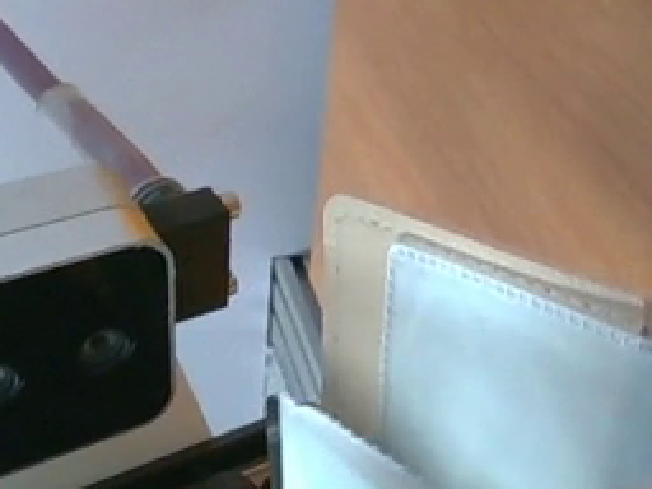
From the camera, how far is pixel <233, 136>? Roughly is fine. 63 cm
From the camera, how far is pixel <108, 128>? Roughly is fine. 19 cm
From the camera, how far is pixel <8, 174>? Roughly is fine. 61 cm
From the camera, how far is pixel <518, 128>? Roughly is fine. 33 cm
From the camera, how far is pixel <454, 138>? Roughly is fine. 38 cm
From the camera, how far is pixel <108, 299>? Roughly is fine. 16 cm
